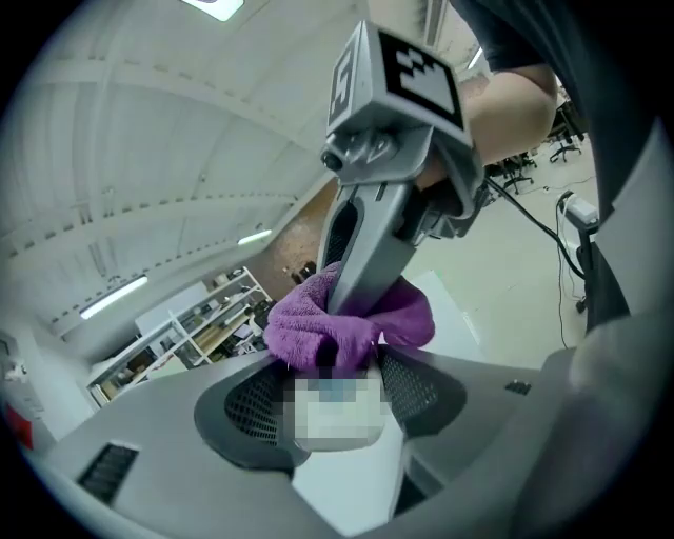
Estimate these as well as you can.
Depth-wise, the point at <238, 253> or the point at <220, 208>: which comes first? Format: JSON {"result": "point at <220, 208>"}
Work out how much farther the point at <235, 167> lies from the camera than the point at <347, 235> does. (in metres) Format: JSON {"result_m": 1.81}
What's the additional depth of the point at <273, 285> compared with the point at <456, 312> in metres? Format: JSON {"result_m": 5.32}
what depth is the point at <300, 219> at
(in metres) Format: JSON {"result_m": 4.71}
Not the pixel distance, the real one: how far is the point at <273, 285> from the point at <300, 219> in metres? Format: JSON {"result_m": 2.71}
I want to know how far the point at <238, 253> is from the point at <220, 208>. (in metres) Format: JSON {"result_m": 2.14}
